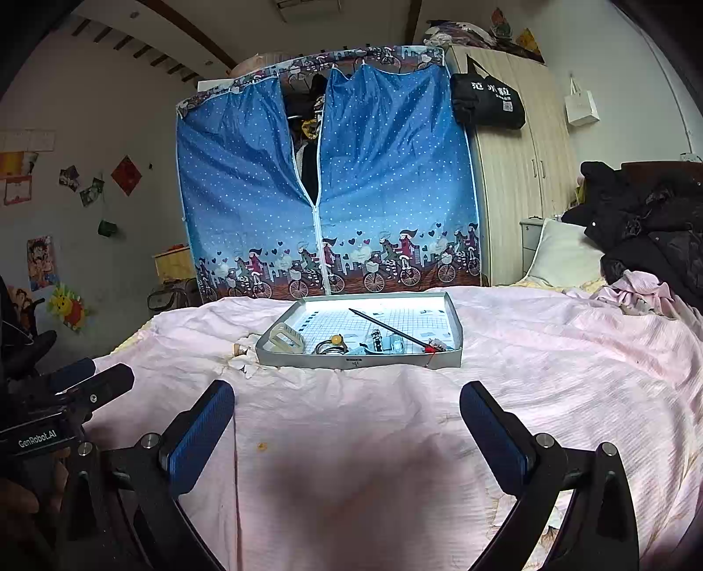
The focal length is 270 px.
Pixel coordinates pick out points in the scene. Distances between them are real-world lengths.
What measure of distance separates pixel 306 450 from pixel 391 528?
0.357 ft

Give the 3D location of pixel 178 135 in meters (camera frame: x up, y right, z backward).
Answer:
(1.008, -0.995, -1.117)

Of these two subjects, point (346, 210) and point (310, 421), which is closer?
point (310, 421)

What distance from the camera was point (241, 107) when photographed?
103.8cm

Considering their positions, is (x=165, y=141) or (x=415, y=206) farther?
(x=165, y=141)

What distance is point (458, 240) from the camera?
1178mm

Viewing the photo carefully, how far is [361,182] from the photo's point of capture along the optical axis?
1.131 m

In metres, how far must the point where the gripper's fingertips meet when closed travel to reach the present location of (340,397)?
0.228

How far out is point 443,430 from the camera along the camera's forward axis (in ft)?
0.786

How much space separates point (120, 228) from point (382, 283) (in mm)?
2334

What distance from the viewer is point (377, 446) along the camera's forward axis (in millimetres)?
237

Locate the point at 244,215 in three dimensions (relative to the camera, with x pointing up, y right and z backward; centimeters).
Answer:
(44.5, -50.3, -121.1)

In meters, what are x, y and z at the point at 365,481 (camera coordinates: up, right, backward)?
(-0.150, 0.016, -0.196)

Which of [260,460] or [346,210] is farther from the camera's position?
[346,210]

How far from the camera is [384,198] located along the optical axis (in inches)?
44.19

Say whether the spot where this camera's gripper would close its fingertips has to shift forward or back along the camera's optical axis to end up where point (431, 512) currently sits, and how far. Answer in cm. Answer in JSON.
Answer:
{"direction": "forward", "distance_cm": 2.5}

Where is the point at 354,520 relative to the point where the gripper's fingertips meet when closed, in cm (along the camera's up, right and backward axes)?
(-12.8, 0.5, -3.1)

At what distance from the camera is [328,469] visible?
20.8 centimetres

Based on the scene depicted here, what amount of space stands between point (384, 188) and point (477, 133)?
597 millimetres

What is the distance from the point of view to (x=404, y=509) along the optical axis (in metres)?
0.163

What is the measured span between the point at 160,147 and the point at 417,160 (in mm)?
2830

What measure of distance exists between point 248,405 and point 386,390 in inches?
6.98

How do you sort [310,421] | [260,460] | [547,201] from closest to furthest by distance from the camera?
[260,460], [310,421], [547,201]

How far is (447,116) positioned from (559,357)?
3.973 ft

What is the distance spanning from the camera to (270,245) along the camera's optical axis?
1.238 metres

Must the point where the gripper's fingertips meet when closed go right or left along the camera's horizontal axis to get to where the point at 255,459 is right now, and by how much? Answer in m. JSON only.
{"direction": "left", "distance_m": 0.086}

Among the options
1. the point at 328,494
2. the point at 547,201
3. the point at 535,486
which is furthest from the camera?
the point at 547,201
